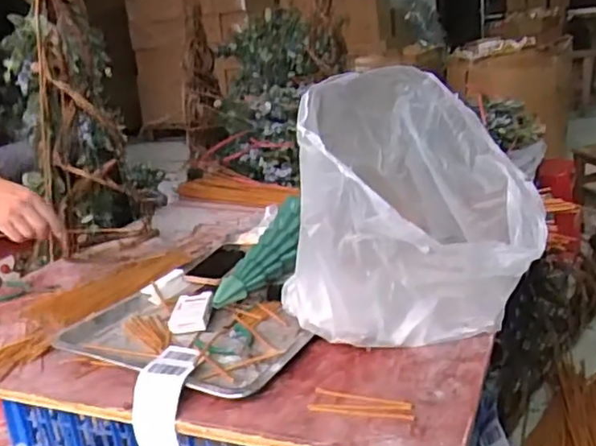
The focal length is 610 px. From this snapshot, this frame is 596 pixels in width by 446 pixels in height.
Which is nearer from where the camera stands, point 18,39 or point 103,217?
point 18,39

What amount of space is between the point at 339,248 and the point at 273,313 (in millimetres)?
245

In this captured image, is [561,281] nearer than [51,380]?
No

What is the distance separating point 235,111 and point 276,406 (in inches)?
59.53

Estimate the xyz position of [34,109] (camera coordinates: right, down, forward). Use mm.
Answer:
(-589, -252, 1381)

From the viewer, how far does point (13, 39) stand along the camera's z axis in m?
1.353

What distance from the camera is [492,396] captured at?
1540 millimetres

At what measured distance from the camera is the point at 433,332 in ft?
2.786

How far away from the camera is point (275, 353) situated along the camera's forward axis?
85.3 centimetres

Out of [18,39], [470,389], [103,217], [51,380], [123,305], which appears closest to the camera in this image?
[470,389]

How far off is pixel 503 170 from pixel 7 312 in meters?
0.883

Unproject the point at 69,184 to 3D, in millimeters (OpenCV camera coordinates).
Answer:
(-535, -89, 1447)

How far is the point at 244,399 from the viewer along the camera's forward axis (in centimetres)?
75.5

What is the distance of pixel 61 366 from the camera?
90.3cm

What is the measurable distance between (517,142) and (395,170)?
114.0cm

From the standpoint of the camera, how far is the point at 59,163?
55.06 inches

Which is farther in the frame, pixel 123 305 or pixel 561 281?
pixel 561 281

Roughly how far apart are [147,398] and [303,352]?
0.731 ft

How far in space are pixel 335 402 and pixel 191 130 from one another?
2276 millimetres

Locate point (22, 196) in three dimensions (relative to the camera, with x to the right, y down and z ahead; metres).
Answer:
(-0.471, -0.046, 1.061)

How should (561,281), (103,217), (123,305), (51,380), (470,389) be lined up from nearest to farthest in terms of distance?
1. (470,389)
2. (51,380)
3. (123,305)
4. (103,217)
5. (561,281)

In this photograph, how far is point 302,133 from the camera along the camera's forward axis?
2.362ft

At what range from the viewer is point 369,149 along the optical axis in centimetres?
83.8
